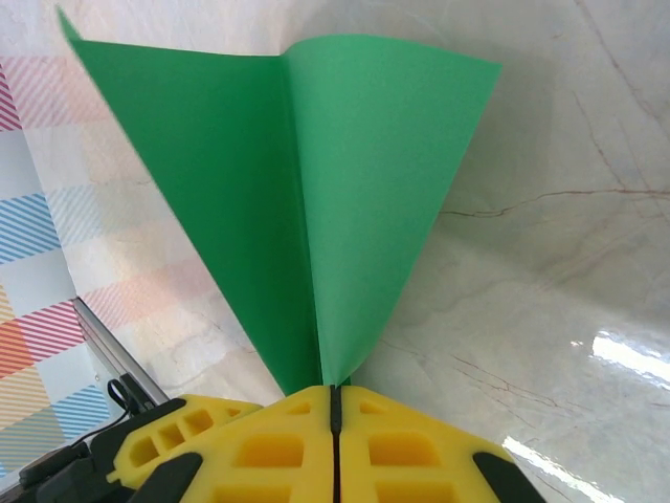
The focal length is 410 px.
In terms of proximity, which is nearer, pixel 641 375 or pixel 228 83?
pixel 641 375

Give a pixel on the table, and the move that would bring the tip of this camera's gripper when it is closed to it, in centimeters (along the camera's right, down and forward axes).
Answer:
[586,261], offset (5.8, -3.3, 0.2)

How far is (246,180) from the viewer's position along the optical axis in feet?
0.426

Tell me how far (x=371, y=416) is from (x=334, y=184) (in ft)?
0.191

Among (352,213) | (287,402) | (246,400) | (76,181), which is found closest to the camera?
(287,402)

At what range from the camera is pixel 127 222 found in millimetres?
326

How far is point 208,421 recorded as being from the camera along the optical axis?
0.185 metres

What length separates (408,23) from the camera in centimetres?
10.7

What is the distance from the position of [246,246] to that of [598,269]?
9.7cm

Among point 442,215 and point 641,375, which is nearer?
point 641,375

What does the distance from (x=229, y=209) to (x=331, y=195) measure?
0.037 m

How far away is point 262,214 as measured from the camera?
134mm

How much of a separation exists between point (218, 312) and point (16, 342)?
21.53 inches

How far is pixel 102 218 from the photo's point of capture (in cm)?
37.4

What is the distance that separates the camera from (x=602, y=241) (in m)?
0.092

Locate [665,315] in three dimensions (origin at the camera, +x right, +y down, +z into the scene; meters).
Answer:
(0.072, 0.013, 0.088)

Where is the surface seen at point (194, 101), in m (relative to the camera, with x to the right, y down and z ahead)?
(-0.039, -0.044, 0.118)

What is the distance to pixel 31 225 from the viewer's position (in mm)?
583
